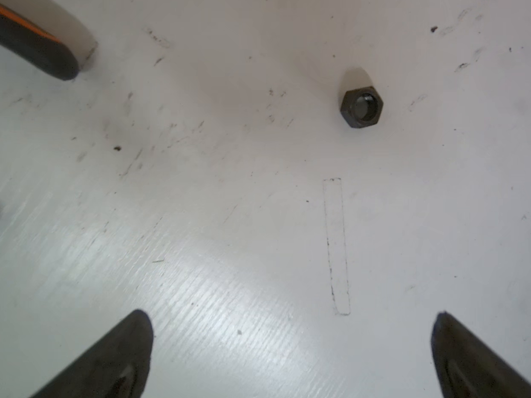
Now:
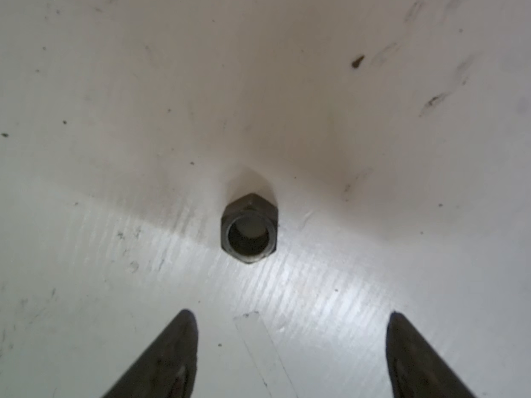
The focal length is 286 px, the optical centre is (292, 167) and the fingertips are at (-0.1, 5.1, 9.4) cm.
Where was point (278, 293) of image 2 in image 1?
[358, 166]
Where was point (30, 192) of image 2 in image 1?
[221, 38]
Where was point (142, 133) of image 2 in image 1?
[310, 25]
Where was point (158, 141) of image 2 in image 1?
[318, 35]
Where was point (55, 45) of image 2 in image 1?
out of view
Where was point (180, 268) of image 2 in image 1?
[302, 129]
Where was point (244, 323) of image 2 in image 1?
[329, 186]
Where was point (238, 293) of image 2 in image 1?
[334, 160]
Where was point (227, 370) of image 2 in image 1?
[305, 224]
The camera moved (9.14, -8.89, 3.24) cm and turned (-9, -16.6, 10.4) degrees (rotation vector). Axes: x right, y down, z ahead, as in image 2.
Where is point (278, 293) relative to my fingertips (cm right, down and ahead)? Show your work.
Same point in image 1: (358, 166)
Lens distortion: small
Corrected for the turn = (358, 166) rotated by (9, 16.6, -10.4) degrees = (450, 96)
Parallax in y = 96 - 293 = -197 px
Pixels from centre = 96 - 167 = -71 px
Depth = (focal length × move down - pixels from centre × move ahead) / parallax = (286 × (-8.89) - (-71) × 3.24) / (-197) = (-2542.54 - (-230.04)) / (-197) = -2312.5 / (-197) = 11.7 cm
Right of the camera ≈ -0.6 cm
Down from the camera ≈ 4.8 cm
From the fingertips = (right, down, depth) - fingertips = (-0.6, 4.8, 11.7) - (-0.1, 5.1, 9.4) = (-0.5, -0.3, 2.3) cm
Between the fingers? no
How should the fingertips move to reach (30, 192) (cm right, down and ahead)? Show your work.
Same point in image 1: (221, 38)
Lens distortion: small
Corrected for the turn = (221, 38) rotated by (9, 16.6, -10.4) degrees = (276, -5)
Parallax in x = 276 - 30 = 246 px
Pixels from centre = 276 - 292 = -16 px
Depth = (focal length × move right - pixels from centre × move ahead) / parallax = (286 × 9.14 - (-16) × 3.24) / 246 = (2614.04 - (-51.84)) / 246 = 2665.88 / 246 = 10.8 cm
Right of the camera = (x - centre x) × depth / focal length = (30 - 292) × 10.8 / 286 = -9.9 cm
Down from the camera = (y - centre y) × depth / focal length = (192 - 167) × 10.8 / 286 = 0.9 cm
From the fingertips = (right, down, depth) - fingertips = (-9.9, 0.9, 10.8) - (-0.1, 5.1, 9.4) = (-9.8, -4.2, 1.4) cm
Between the fingers? no
